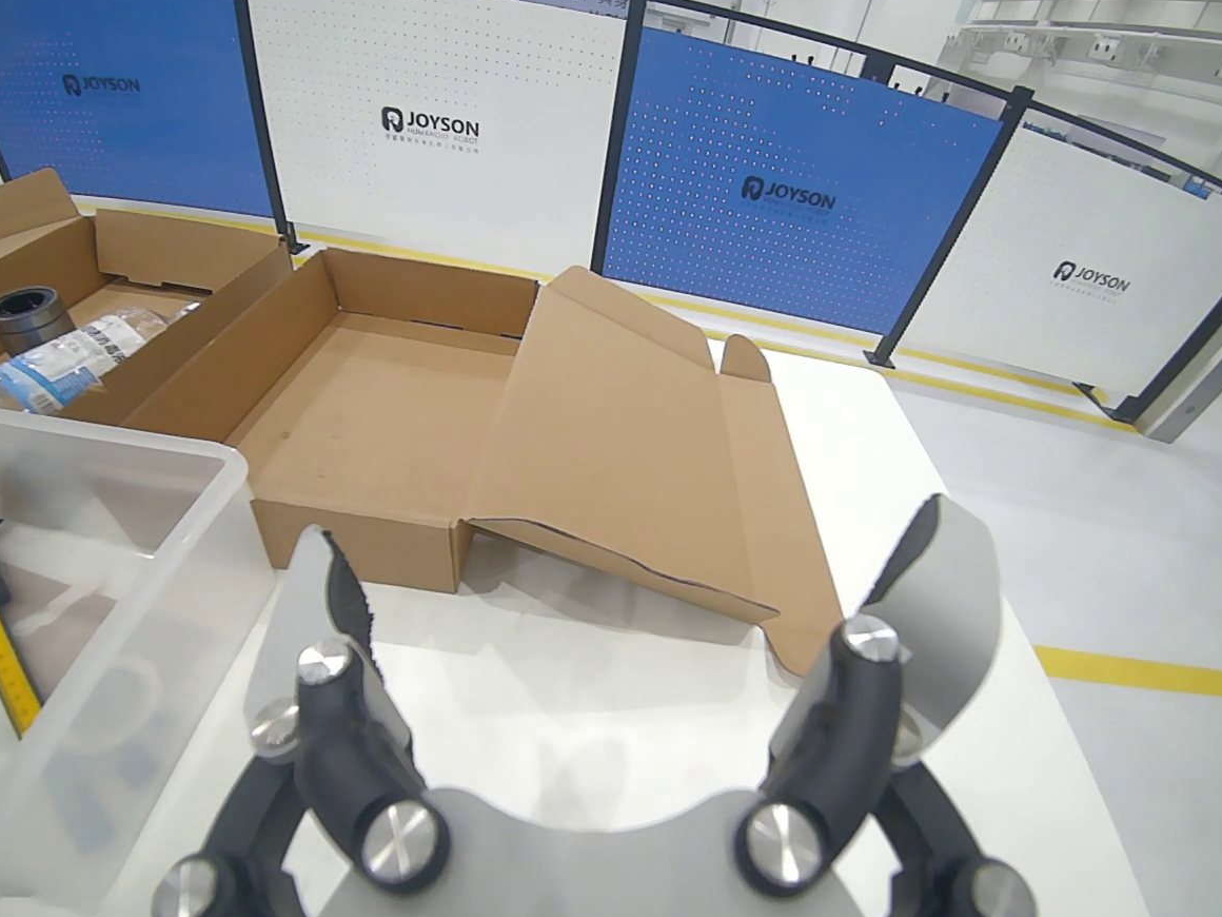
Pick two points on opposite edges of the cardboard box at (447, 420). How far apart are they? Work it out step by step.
Actual span ≈ 48.3 cm
Opposite edges: (183, 366), (804, 493)
Span in the image = √((804 - 183)² + (493 - 366)²) = 634 px
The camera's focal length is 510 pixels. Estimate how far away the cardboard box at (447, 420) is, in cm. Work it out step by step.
Depth = focal length · actual span / span in the image = 510 · 48.3 / 634 = 38.9 cm
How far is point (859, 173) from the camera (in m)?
2.008
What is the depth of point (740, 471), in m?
0.437
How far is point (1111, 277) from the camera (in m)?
2.133
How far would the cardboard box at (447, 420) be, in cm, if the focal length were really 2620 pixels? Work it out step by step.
Depth = focal length · actual span / span in the image = 2620 · 48.3 / 634 = 199.6 cm
